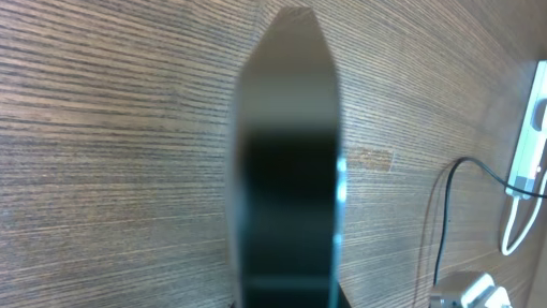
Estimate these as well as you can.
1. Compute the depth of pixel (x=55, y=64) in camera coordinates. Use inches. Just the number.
5.0
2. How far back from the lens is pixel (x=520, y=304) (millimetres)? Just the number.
741
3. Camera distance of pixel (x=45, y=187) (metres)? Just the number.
0.134
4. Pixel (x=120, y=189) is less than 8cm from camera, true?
Nope.
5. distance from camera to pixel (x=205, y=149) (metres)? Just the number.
0.172
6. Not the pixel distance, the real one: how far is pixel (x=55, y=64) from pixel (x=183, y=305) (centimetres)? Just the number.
12.7
